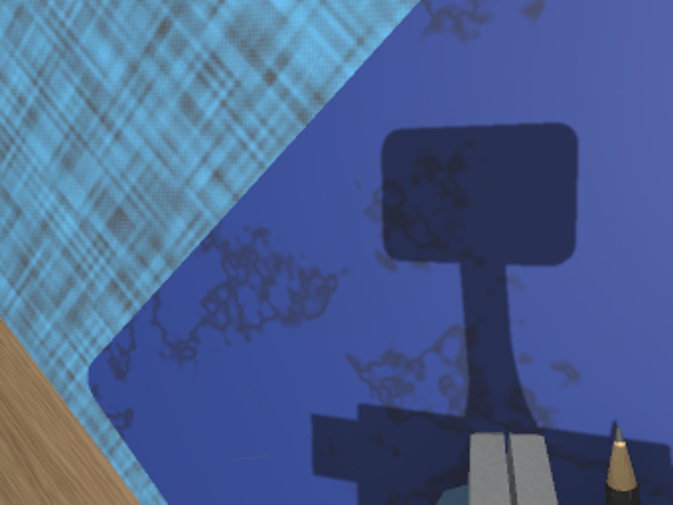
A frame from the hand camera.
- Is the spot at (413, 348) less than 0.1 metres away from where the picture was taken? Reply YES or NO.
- NO
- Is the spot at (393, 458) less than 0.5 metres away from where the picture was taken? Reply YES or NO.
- YES
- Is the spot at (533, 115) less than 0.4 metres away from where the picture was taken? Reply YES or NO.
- YES
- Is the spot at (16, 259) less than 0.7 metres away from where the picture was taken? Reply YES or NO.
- YES
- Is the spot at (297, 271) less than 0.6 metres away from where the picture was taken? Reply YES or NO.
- YES
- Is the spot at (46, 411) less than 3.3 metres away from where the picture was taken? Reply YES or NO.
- YES
